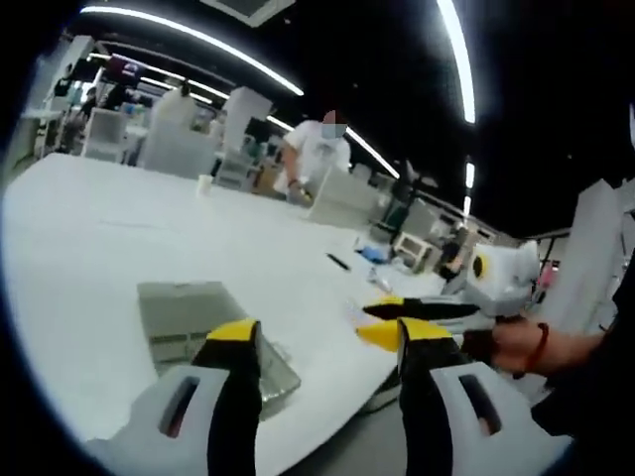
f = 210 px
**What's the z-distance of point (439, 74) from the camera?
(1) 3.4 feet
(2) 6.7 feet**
2

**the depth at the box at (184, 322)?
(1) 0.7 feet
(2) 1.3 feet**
1

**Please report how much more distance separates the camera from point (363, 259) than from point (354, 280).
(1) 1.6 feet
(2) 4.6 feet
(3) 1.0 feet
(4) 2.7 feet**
3

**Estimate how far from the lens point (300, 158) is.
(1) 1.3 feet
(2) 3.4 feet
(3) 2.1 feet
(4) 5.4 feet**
4

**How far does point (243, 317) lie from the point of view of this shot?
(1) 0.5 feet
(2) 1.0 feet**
2

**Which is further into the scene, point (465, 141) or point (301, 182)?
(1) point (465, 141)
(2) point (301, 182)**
1

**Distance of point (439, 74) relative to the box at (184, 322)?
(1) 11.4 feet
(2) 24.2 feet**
1

